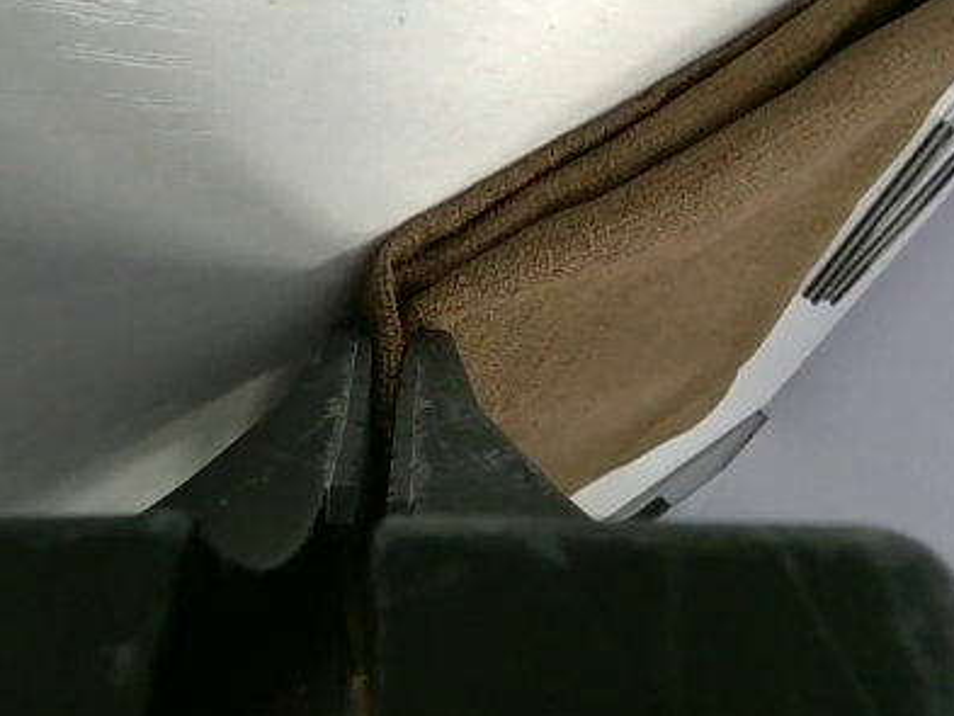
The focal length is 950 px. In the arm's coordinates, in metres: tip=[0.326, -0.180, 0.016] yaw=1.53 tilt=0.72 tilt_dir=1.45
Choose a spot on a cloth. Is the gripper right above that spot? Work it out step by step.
Cloth: pixel (574, 333)
Spot straight below the gripper: (365, 310)
Error right in the picture ≈ 0.042 m
Error up in the picture ≈ -0.038 m
Picture right, in the arm's axes = (cos(yaw), sin(yaw)) = (cos(1.53), sin(1.53)) = (0.041, 0.999)
Picture up, in the arm's axes = (-sin(yaw), cos(yaw)) = (-0.999, 0.041)
Move = error right · picture right + error up · picture up = 0.042 · (0.041, 0.999) + (-0.038) · (-0.999, 0.041) = (0.040, 0.040) m
New position = tip + move = (0.326, -0.180) + (0.040, 0.040) = (0.366, -0.140) m
Length of the move = √(0.040² + 0.040²) = 0.057 m
Lined up (within 0.02 m)? 0.057 ≥ 0.02, so no
